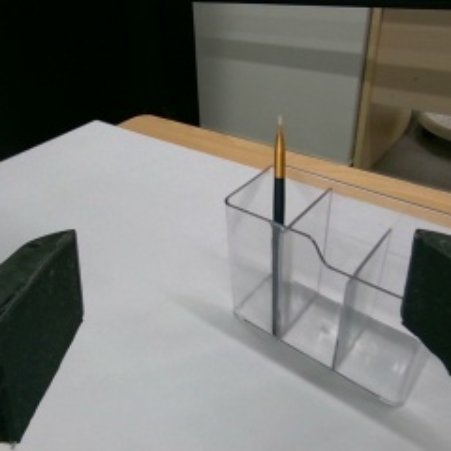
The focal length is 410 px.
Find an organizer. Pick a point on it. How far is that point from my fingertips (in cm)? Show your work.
Where the fingertips would meet: at (238, 249), depth ~ 11.2 cm
Organizer: at (322, 264), depth ~ 21.6 cm
Ahead = object depth - fingertip depth = 21.6 - 11.2 = 10.4 cm
Right of the fingertips ~ 5.3 cm
Down from the fingertips ~ 1.4 cm
Total distance = sqrt(ahead**2 + right**2 + down**2) = sqrt(10.4**2 + 5.3**2 + 1.4**2) = 11.8 cm
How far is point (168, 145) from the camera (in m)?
0.561
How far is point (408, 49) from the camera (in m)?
1.233
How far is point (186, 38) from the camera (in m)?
1.458
